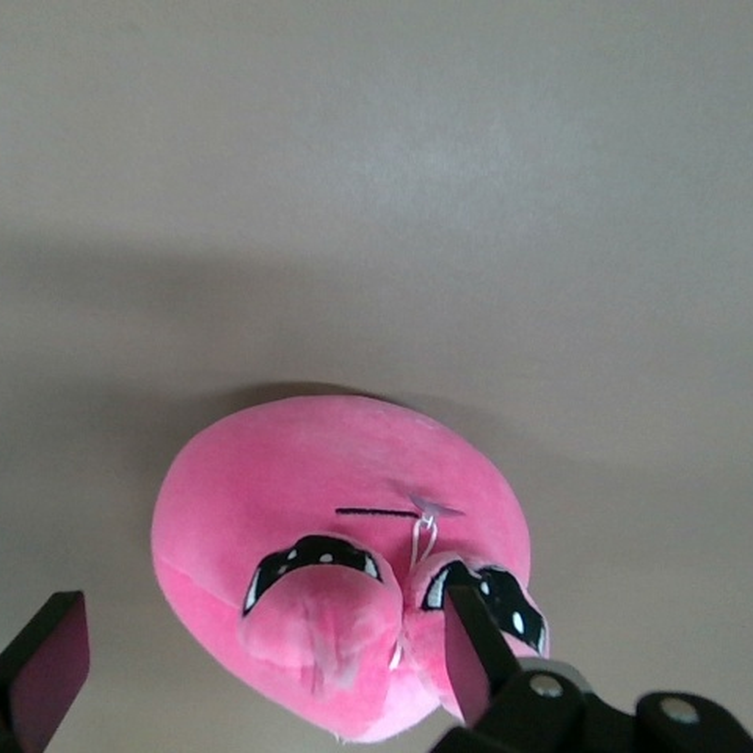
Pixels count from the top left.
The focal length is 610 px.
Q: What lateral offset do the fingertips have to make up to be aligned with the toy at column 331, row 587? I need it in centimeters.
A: 2cm right
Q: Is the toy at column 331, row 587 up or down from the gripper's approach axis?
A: down
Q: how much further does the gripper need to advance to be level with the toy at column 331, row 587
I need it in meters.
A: 0.05m
